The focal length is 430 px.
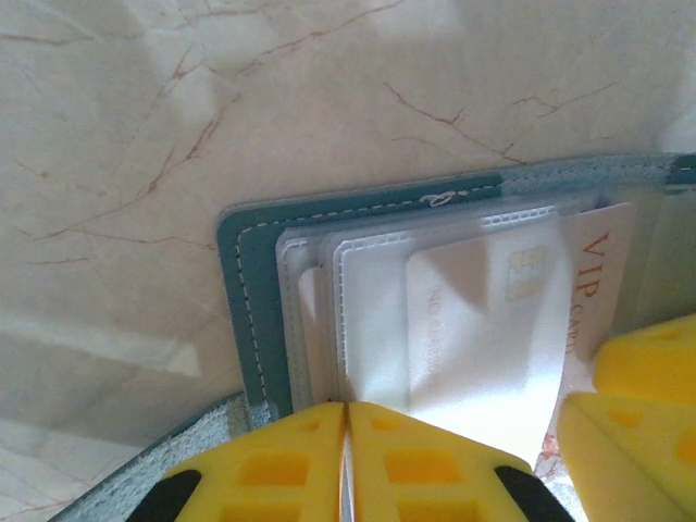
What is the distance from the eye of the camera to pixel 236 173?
74mm

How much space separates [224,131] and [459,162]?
46 mm

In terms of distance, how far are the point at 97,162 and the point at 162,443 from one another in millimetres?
59

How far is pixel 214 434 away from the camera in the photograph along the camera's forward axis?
0.092 metres

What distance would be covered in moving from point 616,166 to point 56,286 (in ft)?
0.381

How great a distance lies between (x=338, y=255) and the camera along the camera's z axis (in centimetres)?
7.6

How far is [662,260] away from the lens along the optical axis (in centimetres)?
10.6

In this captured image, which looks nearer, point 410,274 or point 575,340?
point 410,274

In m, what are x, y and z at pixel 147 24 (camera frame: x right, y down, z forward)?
(-0.028, -0.035, 0.061)

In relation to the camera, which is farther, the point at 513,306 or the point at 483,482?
the point at 513,306

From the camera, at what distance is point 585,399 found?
0.084 m

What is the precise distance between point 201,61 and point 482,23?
5.0 centimetres

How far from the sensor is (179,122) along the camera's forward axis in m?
0.068

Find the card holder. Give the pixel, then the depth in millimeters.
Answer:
(252, 295), 80 millimeters

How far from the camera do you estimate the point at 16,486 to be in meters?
0.085

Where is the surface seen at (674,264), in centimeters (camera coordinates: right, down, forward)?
(8.4, 0.1, 10.7)

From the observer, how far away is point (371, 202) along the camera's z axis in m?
0.082

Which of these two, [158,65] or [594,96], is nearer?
[158,65]
